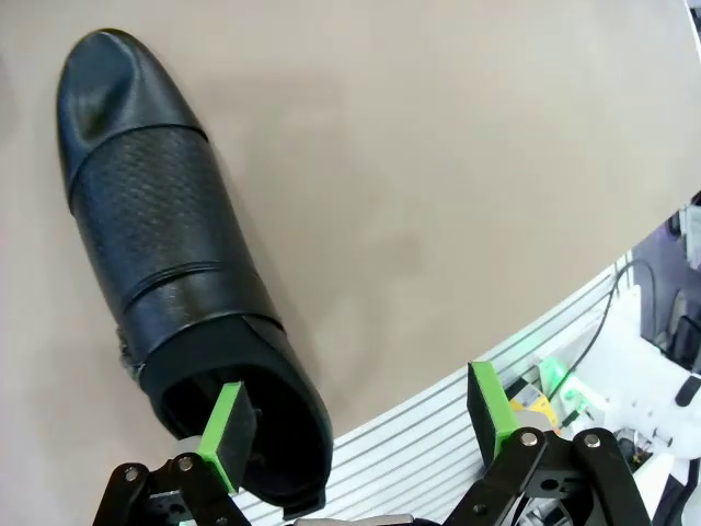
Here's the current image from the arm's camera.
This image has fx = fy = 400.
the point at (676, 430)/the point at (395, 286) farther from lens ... the point at (676, 430)
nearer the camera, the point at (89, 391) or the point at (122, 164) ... the point at (122, 164)
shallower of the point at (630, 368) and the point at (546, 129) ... the point at (546, 129)
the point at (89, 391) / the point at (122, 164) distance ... 0.17 metres
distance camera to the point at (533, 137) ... 0.27 metres
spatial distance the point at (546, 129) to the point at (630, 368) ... 0.39 metres
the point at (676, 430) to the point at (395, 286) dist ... 0.43 metres
